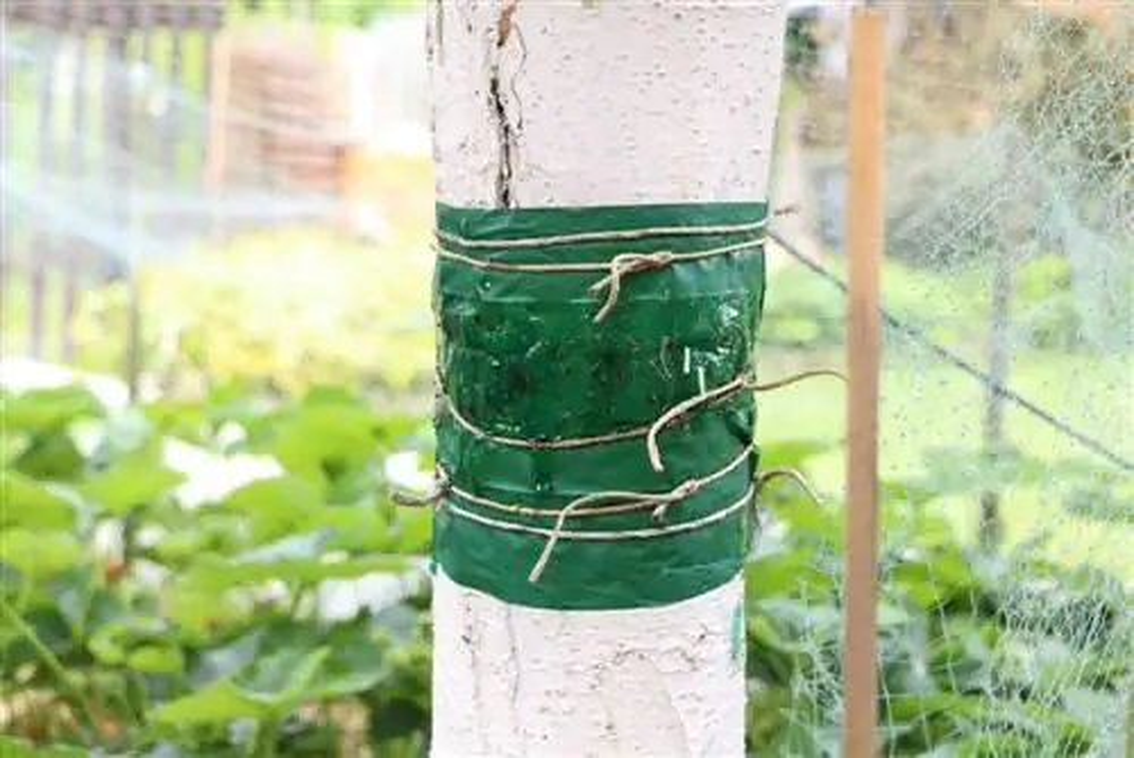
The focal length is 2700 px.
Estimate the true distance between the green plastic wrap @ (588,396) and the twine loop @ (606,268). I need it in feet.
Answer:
0.2 feet.
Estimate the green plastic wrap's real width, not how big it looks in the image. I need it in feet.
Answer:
0.6 feet.
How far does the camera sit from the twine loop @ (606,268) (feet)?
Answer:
4.1 feet.
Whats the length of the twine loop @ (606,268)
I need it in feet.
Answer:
0.5 feet.
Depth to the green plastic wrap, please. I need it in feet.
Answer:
4.1 feet.
